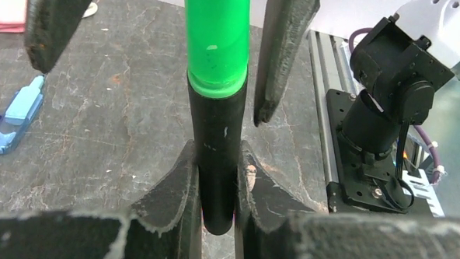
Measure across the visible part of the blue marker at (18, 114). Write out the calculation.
Actual size ≈ 2.6 cm
Opposite edges: (8, 108), (31, 122)
Apparent size = √((31 - 8)² + (122 - 108)²) = 27 px
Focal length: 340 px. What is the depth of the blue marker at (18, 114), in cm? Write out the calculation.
Distance from the camera = focal length · actual size / apparent size = 340 · 2.6 / 27 = 32.7 cm
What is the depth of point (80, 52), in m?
0.446
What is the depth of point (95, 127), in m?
0.352
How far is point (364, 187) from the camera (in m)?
0.358
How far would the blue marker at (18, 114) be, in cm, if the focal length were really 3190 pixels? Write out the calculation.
Distance from the camera = focal length · actual size / apparent size = 3190 · 2.6 / 27 = 307.2 cm
